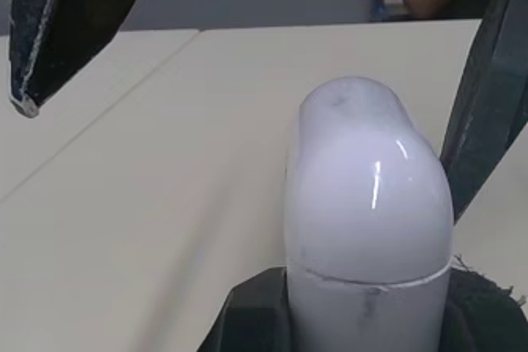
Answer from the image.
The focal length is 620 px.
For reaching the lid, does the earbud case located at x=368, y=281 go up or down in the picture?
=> up
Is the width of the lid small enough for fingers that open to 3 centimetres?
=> yes
